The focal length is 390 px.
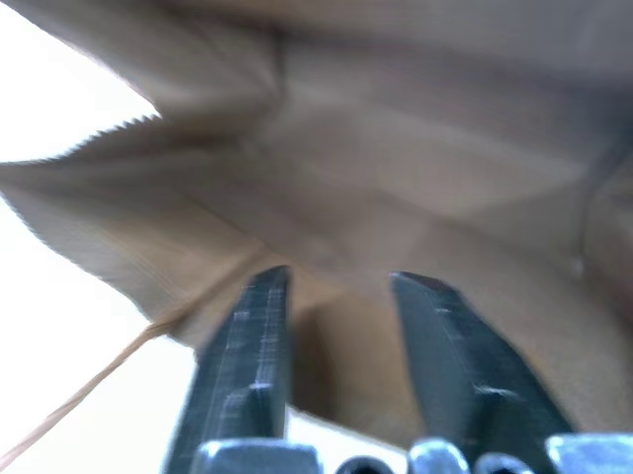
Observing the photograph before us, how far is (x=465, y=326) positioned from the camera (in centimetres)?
7.3

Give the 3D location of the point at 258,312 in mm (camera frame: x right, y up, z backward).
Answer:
(-10, -14, -73)

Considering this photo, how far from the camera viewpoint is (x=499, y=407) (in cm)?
6.3

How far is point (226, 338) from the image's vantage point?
6.8 centimetres

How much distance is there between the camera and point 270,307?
74mm

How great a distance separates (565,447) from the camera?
0.190 feet

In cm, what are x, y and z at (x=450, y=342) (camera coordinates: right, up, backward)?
(2.5, -1.9, -7.1)

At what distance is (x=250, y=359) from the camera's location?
0.210ft

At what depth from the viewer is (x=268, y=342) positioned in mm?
67

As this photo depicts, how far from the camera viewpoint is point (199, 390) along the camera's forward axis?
6.1 cm

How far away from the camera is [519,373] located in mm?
66
